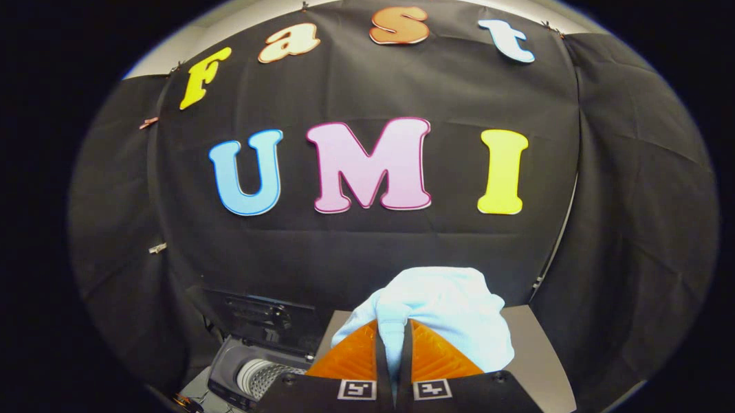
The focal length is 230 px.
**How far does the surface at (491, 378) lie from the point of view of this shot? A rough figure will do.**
roughly 5 centimetres

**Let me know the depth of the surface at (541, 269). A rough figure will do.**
roughly 65 centimetres

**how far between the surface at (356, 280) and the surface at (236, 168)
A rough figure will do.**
roughly 63 centimetres

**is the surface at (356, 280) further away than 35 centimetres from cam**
yep

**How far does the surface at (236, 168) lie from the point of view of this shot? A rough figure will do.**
roughly 70 centimetres

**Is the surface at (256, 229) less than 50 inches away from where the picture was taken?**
yep

